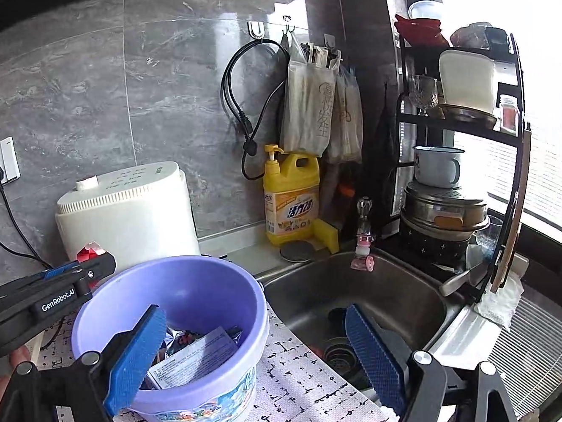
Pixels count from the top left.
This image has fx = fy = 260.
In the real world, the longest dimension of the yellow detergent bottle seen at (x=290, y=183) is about 207 mm.
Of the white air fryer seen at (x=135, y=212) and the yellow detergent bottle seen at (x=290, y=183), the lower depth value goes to the white air fryer.
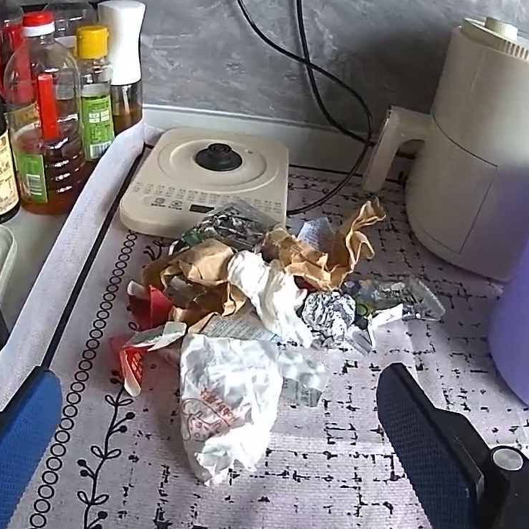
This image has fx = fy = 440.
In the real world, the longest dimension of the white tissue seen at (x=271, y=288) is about 89 mm.
